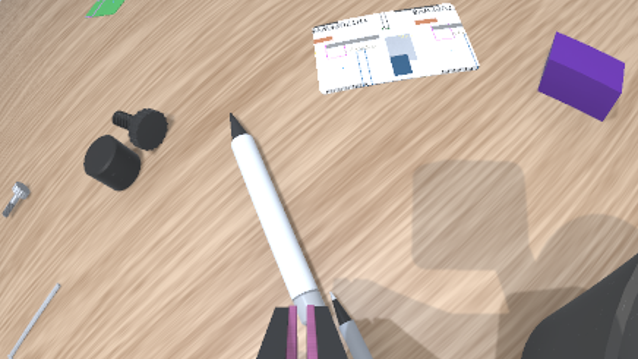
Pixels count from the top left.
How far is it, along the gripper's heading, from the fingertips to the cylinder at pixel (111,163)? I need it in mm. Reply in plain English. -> Projected onto the approach axis, the distance from the fingertips to the cylinder at pixel (111,163) comes to 98 mm.
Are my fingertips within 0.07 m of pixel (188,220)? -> no
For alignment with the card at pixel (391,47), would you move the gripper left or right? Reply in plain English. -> Relative to the gripper, the card at pixel (391,47) is on the right.
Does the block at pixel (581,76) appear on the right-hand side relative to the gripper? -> yes
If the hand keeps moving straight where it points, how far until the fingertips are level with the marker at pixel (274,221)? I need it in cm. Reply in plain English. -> The gripper's remaining advance to be level with the marker at pixel (274,221) is 6.5 cm.
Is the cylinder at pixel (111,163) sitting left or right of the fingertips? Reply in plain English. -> The cylinder at pixel (111,163) is positioned to the gripper's left.
